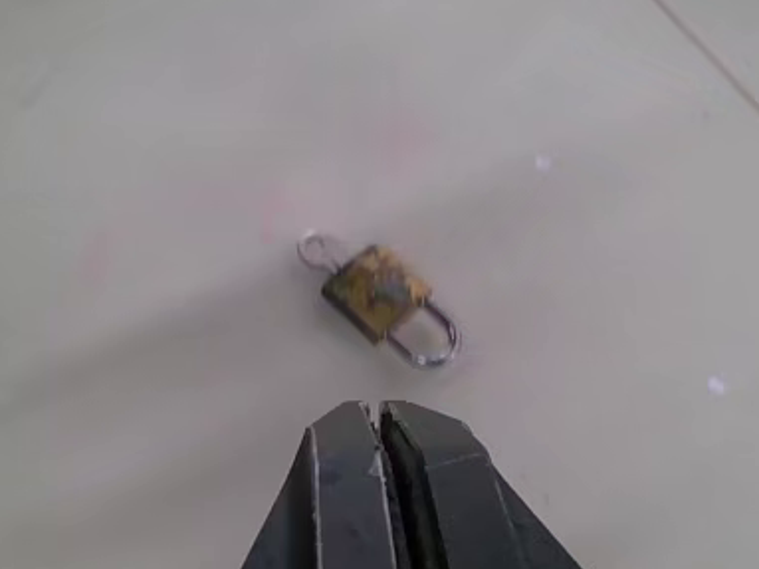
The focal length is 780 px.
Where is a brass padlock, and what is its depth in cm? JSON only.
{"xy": [371, 288], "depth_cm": 22.0}
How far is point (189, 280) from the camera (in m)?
0.223
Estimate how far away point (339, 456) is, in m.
0.077
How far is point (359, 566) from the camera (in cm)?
6.6
